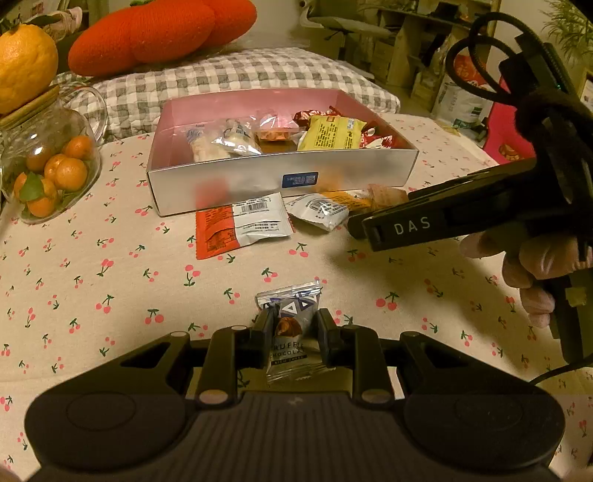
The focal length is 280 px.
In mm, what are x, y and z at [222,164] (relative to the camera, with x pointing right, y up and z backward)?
(-54, 66, -198)

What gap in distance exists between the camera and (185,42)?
0.29 meters

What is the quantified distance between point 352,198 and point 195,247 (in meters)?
0.14

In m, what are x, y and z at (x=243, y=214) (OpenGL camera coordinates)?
(-0.039, 0.029, -0.209)

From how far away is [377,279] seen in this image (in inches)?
7.54

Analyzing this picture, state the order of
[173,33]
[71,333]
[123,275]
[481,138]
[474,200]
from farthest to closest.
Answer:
[481,138] > [173,33] > [123,275] > [71,333] > [474,200]

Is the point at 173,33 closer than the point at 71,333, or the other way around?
the point at 71,333

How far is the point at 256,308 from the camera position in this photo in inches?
6.78

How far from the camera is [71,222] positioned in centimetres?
20.6

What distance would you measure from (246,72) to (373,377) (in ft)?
1.39

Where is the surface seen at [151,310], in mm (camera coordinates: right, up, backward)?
(-94, -39, -163)

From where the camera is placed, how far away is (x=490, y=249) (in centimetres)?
12.8

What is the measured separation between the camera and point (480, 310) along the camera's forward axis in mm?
178

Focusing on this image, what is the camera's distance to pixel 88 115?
0.859 ft

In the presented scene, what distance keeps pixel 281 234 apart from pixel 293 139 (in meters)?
0.12

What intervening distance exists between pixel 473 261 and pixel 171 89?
16.57 inches

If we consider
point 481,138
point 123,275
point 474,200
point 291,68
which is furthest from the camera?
point 481,138

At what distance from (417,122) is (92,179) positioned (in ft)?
1.71

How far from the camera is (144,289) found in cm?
17.2

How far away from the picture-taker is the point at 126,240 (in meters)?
0.20

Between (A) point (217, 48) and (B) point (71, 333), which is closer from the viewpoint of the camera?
(B) point (71, 333)

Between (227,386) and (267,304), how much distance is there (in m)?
0.10

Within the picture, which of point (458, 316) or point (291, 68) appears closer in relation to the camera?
point (458, 316)
